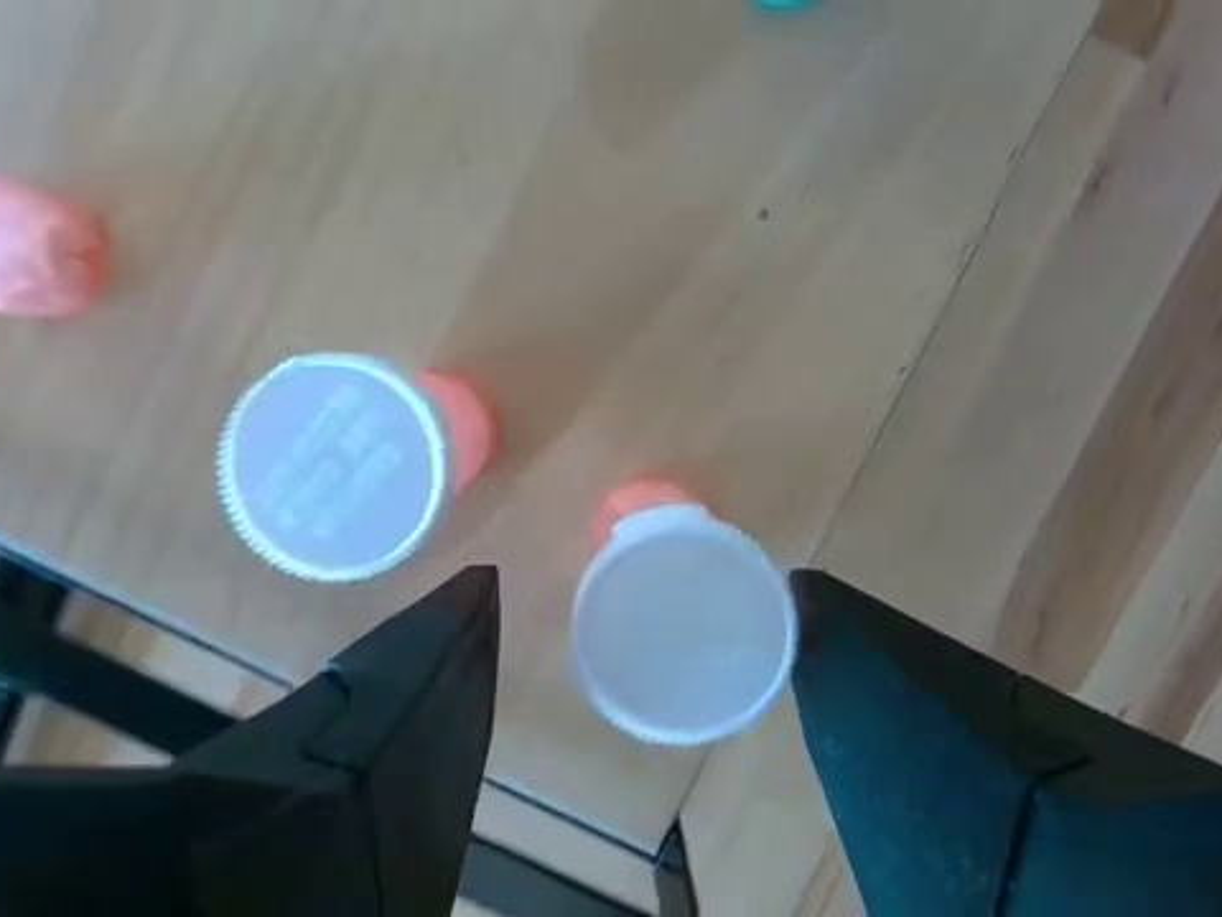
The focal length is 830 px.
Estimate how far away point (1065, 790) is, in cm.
5.6
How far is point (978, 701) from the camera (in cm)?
6.9
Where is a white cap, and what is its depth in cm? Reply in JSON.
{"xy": [683, 607], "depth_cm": 9.5}
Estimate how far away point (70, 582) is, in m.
0.16
